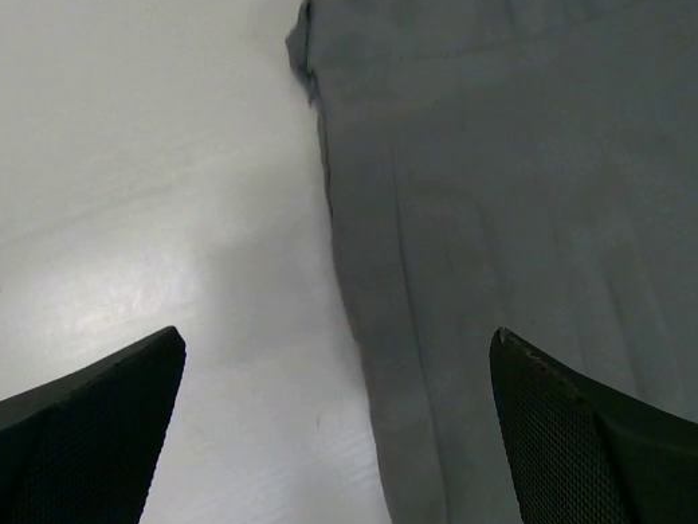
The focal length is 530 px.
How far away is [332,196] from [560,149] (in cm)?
14.7

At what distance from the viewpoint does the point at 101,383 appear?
0.101 metres

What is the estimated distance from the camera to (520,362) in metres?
0.118

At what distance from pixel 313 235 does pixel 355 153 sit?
0.177 ft

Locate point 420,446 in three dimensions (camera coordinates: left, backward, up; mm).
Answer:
(-44, -316, -112)

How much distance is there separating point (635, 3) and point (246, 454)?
37.2 centimetres

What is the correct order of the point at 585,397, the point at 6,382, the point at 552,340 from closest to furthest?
the point at 585,397
the point at 6,382
the point at 552,340

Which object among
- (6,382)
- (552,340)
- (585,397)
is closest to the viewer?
(585,397)

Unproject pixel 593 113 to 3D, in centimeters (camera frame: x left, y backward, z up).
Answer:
(-15.5, -33.3, 9.4)

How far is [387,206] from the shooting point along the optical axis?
1.035 feet

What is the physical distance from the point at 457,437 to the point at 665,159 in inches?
8.85

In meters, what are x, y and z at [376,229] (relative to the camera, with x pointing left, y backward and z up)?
(-0.016, -0.315, 0.019)

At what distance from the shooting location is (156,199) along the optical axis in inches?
11.56

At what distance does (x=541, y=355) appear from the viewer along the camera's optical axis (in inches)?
4.62

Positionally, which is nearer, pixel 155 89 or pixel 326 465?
pixel 155 89

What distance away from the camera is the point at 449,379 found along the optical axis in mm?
316

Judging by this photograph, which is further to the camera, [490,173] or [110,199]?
[490,173]

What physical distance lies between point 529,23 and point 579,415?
303 mm

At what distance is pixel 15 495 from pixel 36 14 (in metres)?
0.287

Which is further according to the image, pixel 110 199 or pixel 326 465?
pixel 326 465

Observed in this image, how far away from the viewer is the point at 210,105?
0.296m

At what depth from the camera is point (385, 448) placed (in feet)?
1.030

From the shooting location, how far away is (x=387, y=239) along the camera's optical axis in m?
0.316
